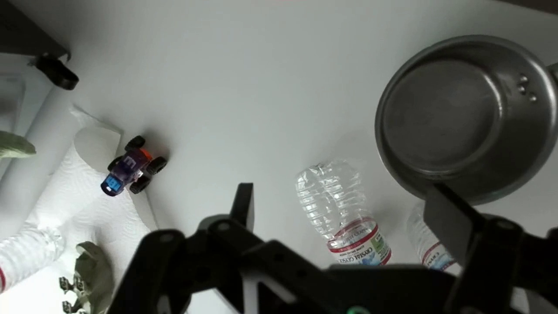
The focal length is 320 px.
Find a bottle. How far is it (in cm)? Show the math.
Position in the image: (330, 193)
Edge pixels: (315, 228), (366, 207)
Apparent span = sqrt((366 - 315)**2 + (228 - 207)**2) = 55 px
True span ~ 6.5 cm
Distance from the camera = focal length * true span / apparent span = 320 * 6.5 / 55 = 37.8 cm
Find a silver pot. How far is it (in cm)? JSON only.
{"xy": [465, 114], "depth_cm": 35.8}
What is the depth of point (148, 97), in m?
0.43
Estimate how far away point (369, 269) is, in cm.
9.6
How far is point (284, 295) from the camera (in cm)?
8.0
